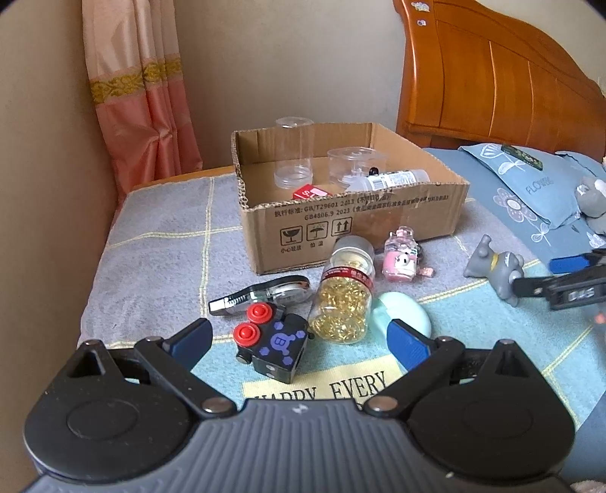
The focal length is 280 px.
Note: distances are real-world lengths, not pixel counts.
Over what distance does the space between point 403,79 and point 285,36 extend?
1.354ft

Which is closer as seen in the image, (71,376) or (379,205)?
(71,376)

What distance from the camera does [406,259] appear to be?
250 millimetres

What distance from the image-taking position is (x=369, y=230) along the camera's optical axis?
0.27 metres

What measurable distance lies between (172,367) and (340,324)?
0.15 m

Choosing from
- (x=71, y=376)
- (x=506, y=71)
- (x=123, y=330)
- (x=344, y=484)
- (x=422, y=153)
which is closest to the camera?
(x=344, y=484)

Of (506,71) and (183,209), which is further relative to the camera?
(506,71)

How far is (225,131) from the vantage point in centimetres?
89.4

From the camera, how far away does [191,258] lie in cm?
28.9

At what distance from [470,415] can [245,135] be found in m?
0.44

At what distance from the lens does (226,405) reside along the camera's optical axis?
6.1 cm

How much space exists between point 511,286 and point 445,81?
2.621 feet

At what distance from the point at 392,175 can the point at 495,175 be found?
0.71 metres

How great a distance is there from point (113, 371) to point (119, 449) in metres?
0.04

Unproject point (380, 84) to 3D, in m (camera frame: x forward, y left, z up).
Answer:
(0.857, -0.291, 0.614)

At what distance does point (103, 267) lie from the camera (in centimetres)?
27.2

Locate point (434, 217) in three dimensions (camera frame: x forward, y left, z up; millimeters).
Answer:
(288, -150, 41)

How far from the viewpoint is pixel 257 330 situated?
19.7 centimetres

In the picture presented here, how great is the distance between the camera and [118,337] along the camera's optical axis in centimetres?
20.8

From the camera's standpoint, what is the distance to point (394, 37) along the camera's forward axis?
73.8 cm

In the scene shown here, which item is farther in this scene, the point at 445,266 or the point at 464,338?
the point at 445,266

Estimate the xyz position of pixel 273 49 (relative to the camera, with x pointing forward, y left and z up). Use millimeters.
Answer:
(733, 85, 662)

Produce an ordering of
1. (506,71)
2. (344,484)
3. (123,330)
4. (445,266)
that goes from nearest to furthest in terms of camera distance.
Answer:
(344,484), (123,330), (445,266), (506,71)
